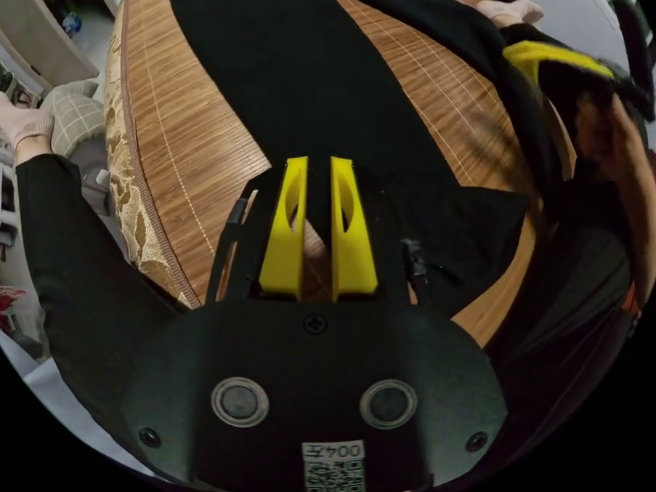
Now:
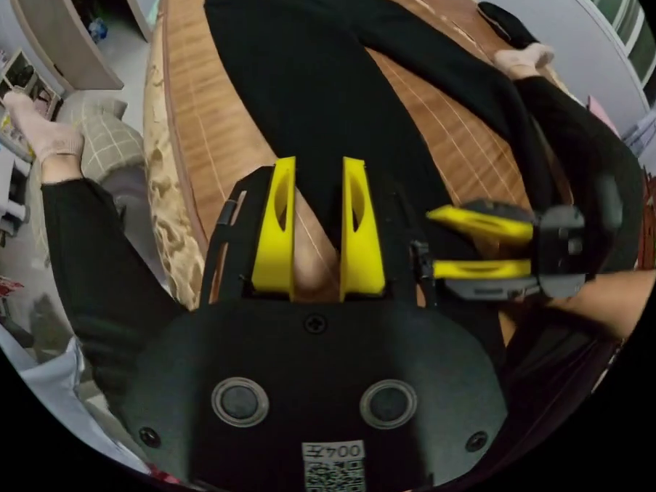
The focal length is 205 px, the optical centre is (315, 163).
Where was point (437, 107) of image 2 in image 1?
[407, 40]
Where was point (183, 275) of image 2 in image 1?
[130, 229]
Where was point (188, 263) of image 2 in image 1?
[133, 214]
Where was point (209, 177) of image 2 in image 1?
[153, 121]
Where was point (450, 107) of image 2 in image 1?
[422, 41]
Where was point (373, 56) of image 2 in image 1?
out of view
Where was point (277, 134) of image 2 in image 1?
[223, 70]
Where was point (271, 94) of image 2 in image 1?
[220, 36]
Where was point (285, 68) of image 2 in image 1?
[237, 11]
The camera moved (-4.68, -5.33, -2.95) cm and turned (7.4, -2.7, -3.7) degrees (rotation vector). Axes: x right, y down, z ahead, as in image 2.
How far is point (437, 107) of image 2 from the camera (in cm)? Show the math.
Match in image 1: (407, 40)
Lens distortion: too large to triangulate
Depth ~ 33.9 cm
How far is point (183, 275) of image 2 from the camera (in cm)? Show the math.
Match in image 1: (130, 229)
Lens distortion: too large to triangulate
Depth ~ 19.9 cm
